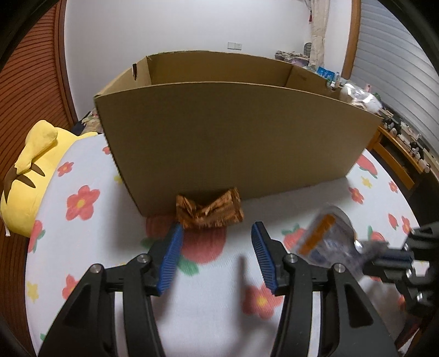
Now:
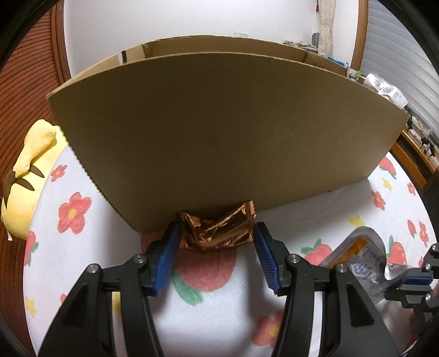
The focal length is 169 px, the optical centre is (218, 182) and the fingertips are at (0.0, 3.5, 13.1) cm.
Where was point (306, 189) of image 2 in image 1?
[287, 184]
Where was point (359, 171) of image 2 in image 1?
[336, 170]
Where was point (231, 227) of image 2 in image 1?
[220, 209]
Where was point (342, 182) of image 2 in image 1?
[319, 179]
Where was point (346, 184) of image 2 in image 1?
[323, 180]
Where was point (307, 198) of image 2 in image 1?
[287, 192]
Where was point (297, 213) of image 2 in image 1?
[278, 203]
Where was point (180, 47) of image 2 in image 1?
[179, 62]
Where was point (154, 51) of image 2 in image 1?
[157, 63]
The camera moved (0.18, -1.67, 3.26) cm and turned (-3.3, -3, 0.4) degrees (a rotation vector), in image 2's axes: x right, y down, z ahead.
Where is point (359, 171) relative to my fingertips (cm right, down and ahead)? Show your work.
In image 1: (336, 170)
Lens distortion: too large to triangulate
Depth by eye ≈ 14.5 cm
Right of the camera ≈ 16.5 cm
Down from the camera ≈ -1.2 cm
From the fingertips = (right, down, depth) - fingertips = (16.5, -1.2, 14.5) - (0.0, 3.5, 13.1) = (16.5, -4.7, 1.4) cm
Between the fingers? no
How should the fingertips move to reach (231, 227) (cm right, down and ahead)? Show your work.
In image 1: (220, 209)
Lens distortion: small
Without the rotation = (220, 209) rotated by (3.3, 3, -0.4) degrees = (229, 199)
Shift in y = 199 - 227 = -28 px
Pixels from centre = 199 - 182 = 17 px
Depth = (focal length × move down - pixels from centre × move ahead) / shift = (169 × (-1.67) - 17 × 3.26) / (-28) = (-282.23 - 55.42) / (-28) = -337.65 / (-28) = 12.1 cm
Right of the camera = (x - centre x) × depth / focal length = (231 - 218) × 12.1 / 169 = 0.9 cm
Down from the camera = (y - centre y) × depth / focal length = (227 - 182) × 12.1 / 169 = 3.2 cm
From the fingertips = (right, down, depth) - fingertips = (0.9, 3.2, 12.1) - (0.0, 3.5, 13.1) = (0.9, -0.3, -1.0) cm
Between the fingers? yes
